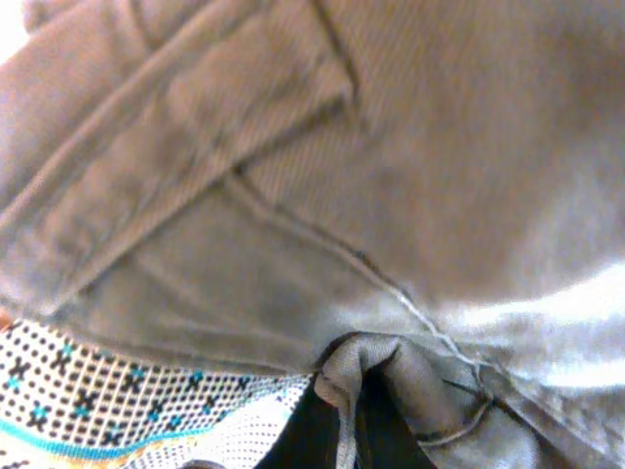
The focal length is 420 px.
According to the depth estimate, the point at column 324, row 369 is 9 cm from the camera.
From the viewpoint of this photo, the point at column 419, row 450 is 6 cm away.
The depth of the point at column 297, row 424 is 7 cm.
